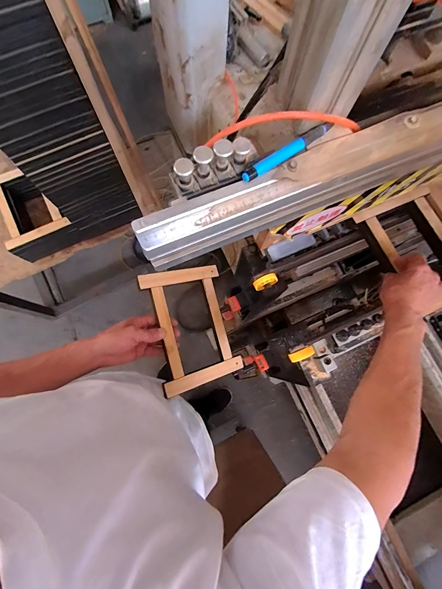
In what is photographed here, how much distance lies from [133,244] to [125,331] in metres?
1.265

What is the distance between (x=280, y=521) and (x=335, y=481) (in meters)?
0.068

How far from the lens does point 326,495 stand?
0.816 ft

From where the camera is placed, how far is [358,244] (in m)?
0.714

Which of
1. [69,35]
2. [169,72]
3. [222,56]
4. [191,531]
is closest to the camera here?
[191,531]

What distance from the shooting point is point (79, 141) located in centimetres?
56.3

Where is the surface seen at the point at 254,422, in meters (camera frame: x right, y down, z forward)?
(0.182, 0.695, 1.476)

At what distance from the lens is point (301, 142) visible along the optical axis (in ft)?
0.965

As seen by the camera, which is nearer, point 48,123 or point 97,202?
point 48,123

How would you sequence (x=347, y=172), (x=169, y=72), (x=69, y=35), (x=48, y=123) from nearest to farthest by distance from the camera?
(x=347, y=172) → (x=69, y=35) → (x=48, y=123) → (x=169, y=72)

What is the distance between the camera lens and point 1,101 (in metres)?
0.443

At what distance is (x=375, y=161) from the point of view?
1.029ft

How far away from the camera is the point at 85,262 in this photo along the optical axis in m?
1.601

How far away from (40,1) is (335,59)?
39.6cm

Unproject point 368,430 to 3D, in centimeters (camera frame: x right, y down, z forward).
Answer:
(16.9, 15.7, 31.2)

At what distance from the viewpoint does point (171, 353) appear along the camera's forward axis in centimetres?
52.6

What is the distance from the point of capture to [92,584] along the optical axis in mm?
151

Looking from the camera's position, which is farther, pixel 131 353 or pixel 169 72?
pixel 169 72

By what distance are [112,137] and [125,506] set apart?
2.112 feet

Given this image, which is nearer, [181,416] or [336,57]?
[336,57]

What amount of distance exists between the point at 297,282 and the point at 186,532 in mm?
894

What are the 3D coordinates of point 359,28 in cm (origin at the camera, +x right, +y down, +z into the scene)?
(10.9, -21.1, 21.5)

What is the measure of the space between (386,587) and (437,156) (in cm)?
172.8
